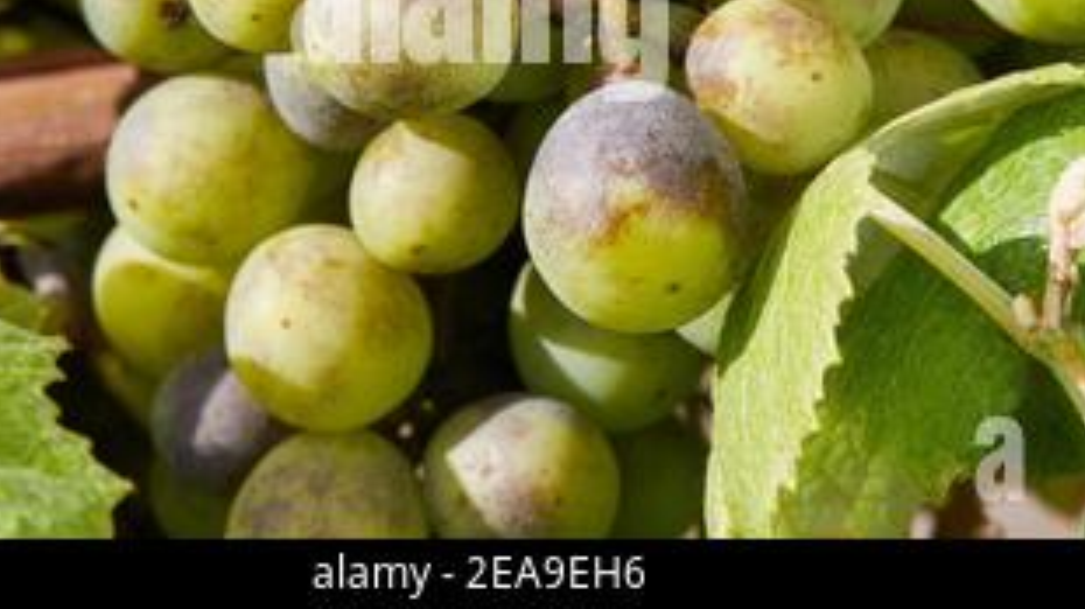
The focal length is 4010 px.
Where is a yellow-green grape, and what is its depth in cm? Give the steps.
Location: (638, 211)
Edge pixels: (614, 85), (659, 330)
Apparent size = √((659 - 614)² + (330 - 85)²) = 249 px
Actual size ≈ 1.6 cm
Depth = focal length × actual size / apparent size = 4010 × 1.6 / 249 = 25.8 cm
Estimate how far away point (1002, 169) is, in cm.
25.5
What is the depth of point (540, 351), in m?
0.277
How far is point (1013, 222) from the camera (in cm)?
25.2
